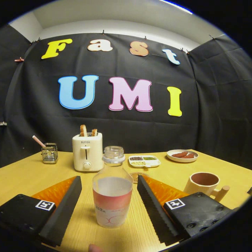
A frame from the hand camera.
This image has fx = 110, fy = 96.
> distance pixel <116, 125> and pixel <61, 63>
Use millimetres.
763 millimetres.
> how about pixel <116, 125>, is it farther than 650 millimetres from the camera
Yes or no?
Yes.
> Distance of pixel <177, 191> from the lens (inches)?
3.6 inches.
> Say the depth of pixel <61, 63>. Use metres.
0.704 metres.
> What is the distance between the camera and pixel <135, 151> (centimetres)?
86.8 centimetres.
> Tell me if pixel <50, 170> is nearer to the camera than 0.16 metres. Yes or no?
No.
